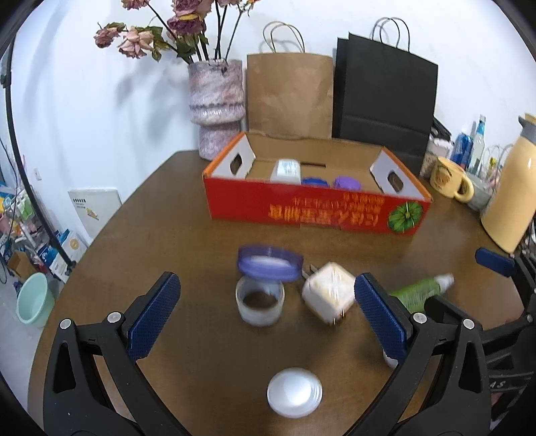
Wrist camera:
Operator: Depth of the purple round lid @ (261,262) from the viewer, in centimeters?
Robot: 18.9cm.
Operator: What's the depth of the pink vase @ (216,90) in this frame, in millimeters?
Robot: 358mm.
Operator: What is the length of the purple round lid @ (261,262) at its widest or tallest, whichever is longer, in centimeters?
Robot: 6.0cm.
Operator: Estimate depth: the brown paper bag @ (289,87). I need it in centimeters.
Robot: 40.0cm.
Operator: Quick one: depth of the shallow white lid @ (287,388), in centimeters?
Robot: 11.1cm.
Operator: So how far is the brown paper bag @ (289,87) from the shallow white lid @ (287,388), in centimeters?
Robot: 50.4cm.
